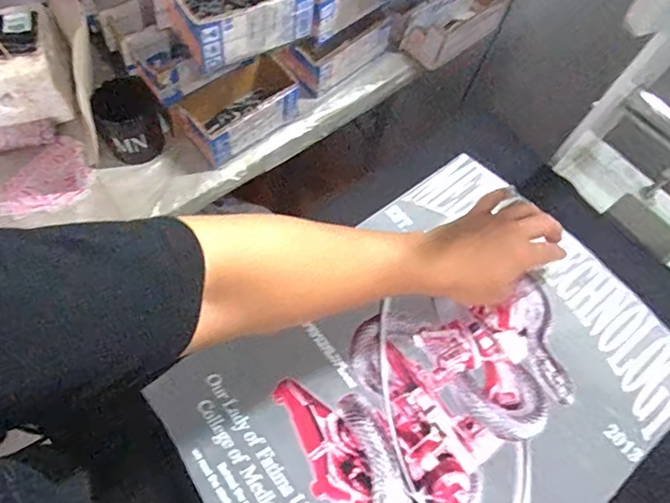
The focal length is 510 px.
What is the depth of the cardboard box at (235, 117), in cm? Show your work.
Edge pixels: (189, 139), (289, 75)
Real size ≈ 17.1 cm
Size in pixels = √((289 − 189)² + (139 − 75)²) = 119 px
Depth = focal length × real size / size in pixels = 510 × 17.1 / 119 = 73.3 cm
